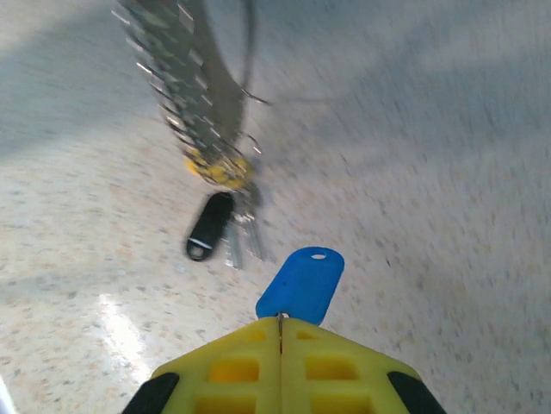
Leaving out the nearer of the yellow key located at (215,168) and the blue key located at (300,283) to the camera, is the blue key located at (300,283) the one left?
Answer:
No
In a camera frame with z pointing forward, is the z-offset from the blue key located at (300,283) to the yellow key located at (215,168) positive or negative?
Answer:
Positive
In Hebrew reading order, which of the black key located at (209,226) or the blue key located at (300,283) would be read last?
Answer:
The black key
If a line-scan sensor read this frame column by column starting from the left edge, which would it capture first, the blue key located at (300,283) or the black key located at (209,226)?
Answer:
The black key
